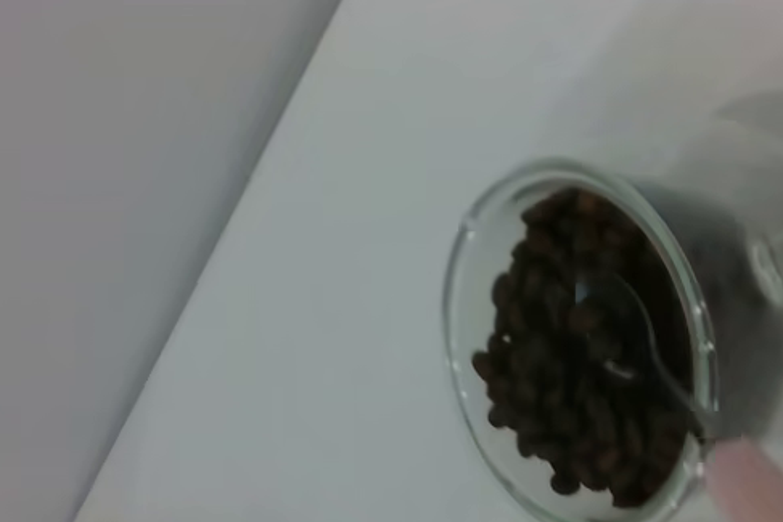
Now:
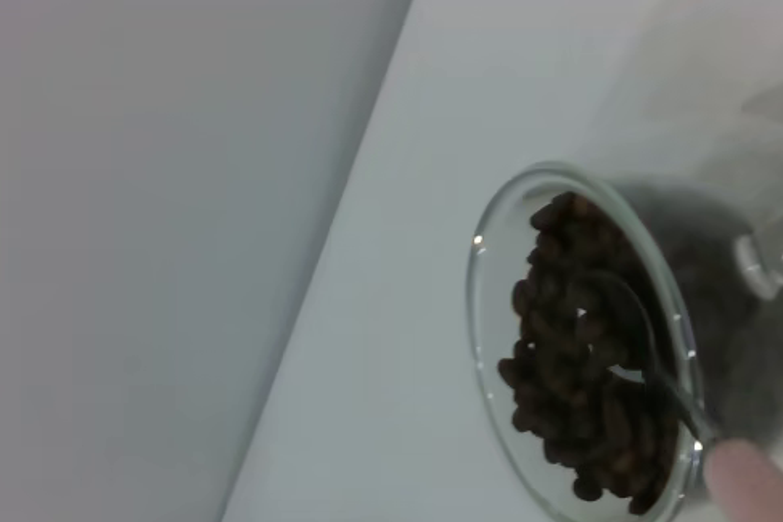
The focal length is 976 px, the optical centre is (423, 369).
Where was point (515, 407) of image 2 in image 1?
[490, 402]
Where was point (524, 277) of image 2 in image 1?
[506, 269]
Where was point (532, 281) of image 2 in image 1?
[514, 274]
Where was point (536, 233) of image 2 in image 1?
[525, 227]
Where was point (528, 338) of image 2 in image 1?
[502, 330]
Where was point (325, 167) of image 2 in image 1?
[238, 141]
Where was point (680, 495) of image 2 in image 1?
[682, 495]
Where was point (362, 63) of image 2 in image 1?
[290, 35]
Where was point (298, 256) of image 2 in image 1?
[199, 231]
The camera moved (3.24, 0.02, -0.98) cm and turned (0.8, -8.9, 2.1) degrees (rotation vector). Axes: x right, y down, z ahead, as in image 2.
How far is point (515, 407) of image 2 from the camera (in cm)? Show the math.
In image 1: (490, 402)
Lens distortion: small
Without the rotation = (490, 402) rotated by (-0.8, 8.9, -2.1) degrees = (647, 411)
Shift in x = 647 - 515 = 132 px
Pixels from centre = 647 - 423 = 224 px
Depth = (focal length * move right - pixels from centre * move ahead) / shift = (976 * 3.24 - 224 * (-0.98)) / 132 = (3162.24 - (-219.52)) / 132 = 3381.76 / 132 = 25.6 cm
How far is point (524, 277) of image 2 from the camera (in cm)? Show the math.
In image 1: (506, 269)
Lens distortion: small
Without the rotation = (506, 269) rotated by (-0.8, 8.9, -2.1) degrees = (658, 275)
Shift in x = 658 - 524 = 134 px
Pixels from centre = 658 - 423 = 235 px
Depth = (focal length * move right - pixels from centre * move ahead) / shift = (976 * 3.24 - 235 * (-0.98)) / 134 = (3162.24 - (-230.3)) / 134 = 3392.54 / 134 = 25.3 cm
